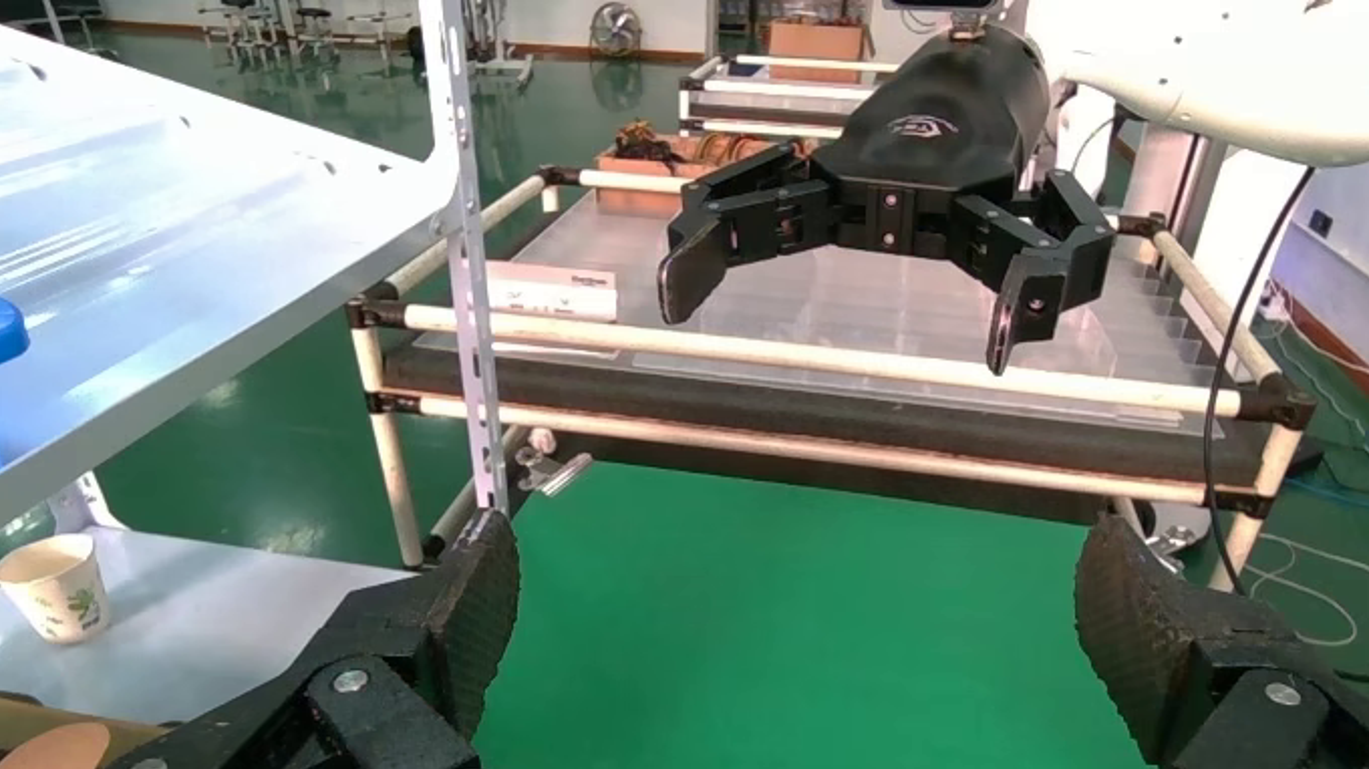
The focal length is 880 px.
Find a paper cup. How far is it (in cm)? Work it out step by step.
Pixel: (51, 572)
Edge pixels: (39, 542), (63, 642)
Size in pixels = sqrt((63 - 39)^2 + (642 - 542)^2) = 103 px
Actual size ≈ 9.4 cm
Depth = focal length * actual size / size in pixels = 880 * 9.4 / 103 = 80.3 cm
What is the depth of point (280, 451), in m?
2.266
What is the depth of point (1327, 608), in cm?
195.7
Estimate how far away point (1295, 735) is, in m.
0.099
